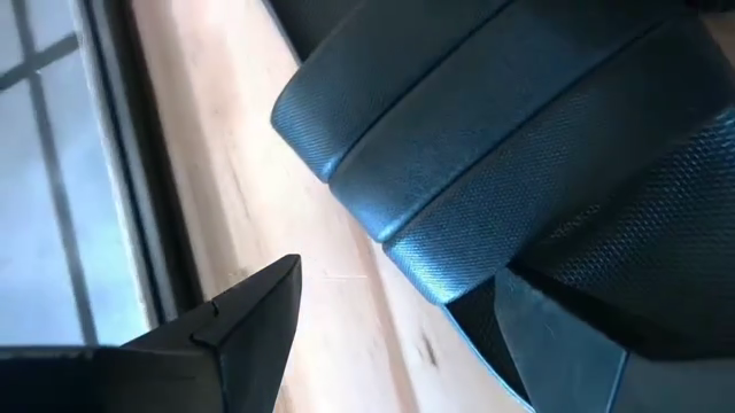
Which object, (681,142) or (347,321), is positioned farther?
(347,321)

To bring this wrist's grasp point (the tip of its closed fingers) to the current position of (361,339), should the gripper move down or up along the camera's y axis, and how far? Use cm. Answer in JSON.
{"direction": "down", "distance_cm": 3.9}

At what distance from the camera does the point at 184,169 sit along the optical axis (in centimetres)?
19.7

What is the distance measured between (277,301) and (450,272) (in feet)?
0.15

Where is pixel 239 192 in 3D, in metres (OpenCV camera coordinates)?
(-0.065, -0.009, 0.185)

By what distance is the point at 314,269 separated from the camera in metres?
0.17

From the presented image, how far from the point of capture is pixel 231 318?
6.8cm

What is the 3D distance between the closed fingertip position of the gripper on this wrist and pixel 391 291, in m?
0.06

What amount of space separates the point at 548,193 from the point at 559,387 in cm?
4.4

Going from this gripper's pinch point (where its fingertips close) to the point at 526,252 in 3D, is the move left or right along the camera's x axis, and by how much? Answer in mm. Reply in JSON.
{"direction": "right", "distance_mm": 30}

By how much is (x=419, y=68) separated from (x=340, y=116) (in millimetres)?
25

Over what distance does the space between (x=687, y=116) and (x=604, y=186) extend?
2.3 centimetres

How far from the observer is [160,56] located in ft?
0.68

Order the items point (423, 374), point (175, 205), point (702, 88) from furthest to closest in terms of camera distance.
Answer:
1. point (175, 205)
2. point (423, 374)
3. point (702, 88)

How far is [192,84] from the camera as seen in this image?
199 mm

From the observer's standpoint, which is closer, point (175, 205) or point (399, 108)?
point (399, 108)

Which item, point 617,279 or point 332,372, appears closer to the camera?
point 617,279

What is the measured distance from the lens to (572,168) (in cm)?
9.0

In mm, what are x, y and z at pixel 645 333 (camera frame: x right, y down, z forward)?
(47, 21, 63)

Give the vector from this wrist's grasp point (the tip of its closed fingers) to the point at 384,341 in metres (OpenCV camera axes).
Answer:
(-0.004, 0.039, 0.052)

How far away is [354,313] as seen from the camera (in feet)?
0.55

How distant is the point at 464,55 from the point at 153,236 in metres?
0.17

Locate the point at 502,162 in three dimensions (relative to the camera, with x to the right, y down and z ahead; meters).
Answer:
(0.033, -0.012, 0.093)

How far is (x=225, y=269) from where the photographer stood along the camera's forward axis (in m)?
0.19

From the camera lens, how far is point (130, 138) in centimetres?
19.4

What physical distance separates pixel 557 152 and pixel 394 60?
0.05 meters

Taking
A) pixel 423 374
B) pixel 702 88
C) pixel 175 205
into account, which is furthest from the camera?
pixel 175 205
